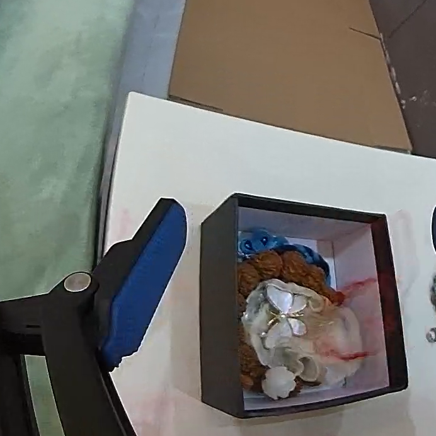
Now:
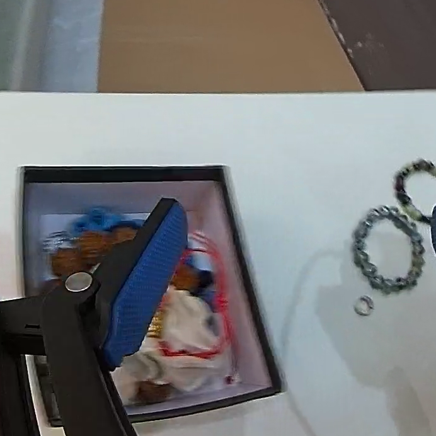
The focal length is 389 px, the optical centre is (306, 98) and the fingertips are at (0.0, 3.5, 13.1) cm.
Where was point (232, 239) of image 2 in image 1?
[377, 270]
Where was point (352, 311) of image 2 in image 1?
[426, 338]
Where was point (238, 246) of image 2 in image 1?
[389, 276]
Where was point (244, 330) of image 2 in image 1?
[380, 341]
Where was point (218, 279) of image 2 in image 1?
[356, 299]
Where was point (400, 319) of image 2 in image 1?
out of view
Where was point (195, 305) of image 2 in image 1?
[342, 318]
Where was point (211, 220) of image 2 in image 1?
[354, 253]
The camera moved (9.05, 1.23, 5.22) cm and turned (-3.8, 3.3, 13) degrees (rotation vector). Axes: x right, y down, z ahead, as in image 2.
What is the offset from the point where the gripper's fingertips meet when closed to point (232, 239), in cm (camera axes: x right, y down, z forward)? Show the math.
Same point in image 1: (377, 270)
Lens distortion: too large to triangulate
Depth ~ 17.1 cm
Right of the camera ~ -3.5 cm
Down from the camera ~ 6.6 cm
Offset = (right, down, depth) - fingertips = (-3.5, 6.6, 17.1) - (0.0, 3.5, 13.1) = (-3.5, 3.1, 4.0) cm
Between the fingers? no
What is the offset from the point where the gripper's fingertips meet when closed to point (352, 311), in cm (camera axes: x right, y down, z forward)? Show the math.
Same point in image 1: (426, 338)
Lens distortion: too large to triangulate
Depth ~ 22.4 cm
Right of the camera ~ 3.0 cm
Down from the camera ~ 13.8 cm
Offset = (right, down, depth) - fingertips = (3.0, 13.8, 22.4) - (0.0, 3.5, 13.1) = (3.0, 10.3, 9.3) cm
Between the fingers? no
